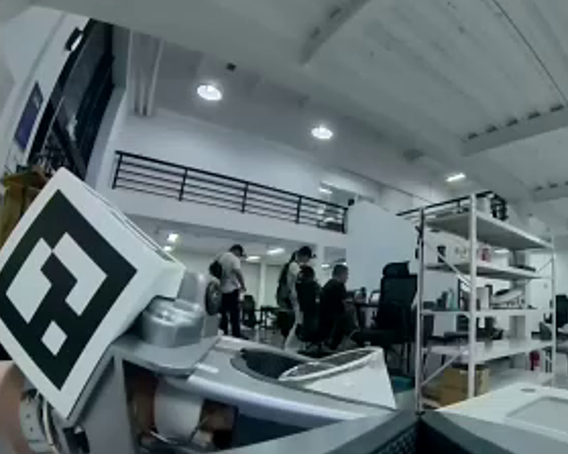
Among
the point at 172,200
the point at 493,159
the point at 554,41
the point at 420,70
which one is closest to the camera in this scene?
the point at 554,41

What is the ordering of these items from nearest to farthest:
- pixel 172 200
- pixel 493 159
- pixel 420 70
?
pixel 420 70 < pixel 493 159 < pixel 172 200

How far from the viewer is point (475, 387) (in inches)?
52.49

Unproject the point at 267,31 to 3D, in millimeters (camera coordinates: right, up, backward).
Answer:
(-162, 1080, -1719)

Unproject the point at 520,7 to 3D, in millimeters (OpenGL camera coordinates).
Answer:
(974, 1138, -1048)

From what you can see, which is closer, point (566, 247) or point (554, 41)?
point (554, 41)

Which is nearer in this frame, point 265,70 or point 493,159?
point 265,70

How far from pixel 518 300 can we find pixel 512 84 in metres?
1.70

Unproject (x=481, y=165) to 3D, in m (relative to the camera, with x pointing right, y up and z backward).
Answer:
(1.755, 0.640, -2.454)

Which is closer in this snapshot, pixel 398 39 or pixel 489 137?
pixel 398 39

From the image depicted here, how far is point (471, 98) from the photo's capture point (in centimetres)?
178.8

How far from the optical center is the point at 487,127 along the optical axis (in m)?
2.00

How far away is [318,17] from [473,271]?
162.3 centimetres

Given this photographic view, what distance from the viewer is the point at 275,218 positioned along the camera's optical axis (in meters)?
6.52

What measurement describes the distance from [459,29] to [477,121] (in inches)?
35.40

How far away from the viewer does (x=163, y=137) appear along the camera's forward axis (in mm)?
5741

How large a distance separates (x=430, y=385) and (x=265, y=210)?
5163 millimetres

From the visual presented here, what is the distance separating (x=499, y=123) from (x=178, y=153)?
5.21 meters

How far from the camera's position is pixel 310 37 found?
168.0 cm

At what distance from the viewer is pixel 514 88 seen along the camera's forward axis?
60.61 inches

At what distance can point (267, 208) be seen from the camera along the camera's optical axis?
6473mm

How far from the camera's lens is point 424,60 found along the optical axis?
161.6 cm

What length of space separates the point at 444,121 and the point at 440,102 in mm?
233
